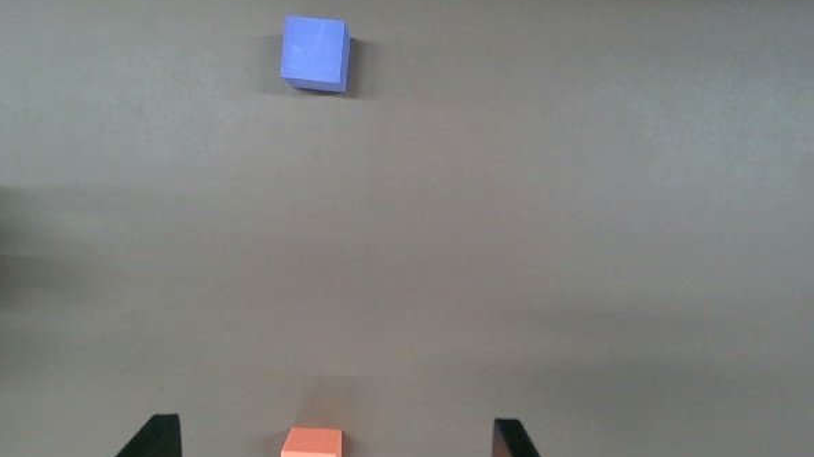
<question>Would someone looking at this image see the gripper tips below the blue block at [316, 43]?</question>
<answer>Yes.</answer>
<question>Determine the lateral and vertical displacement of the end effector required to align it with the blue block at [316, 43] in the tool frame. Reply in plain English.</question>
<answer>Move the gripper 4.5 cm left and 20.6 cm up.</answer>
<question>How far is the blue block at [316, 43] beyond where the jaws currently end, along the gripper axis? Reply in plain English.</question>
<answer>38.9 cm.</answer>
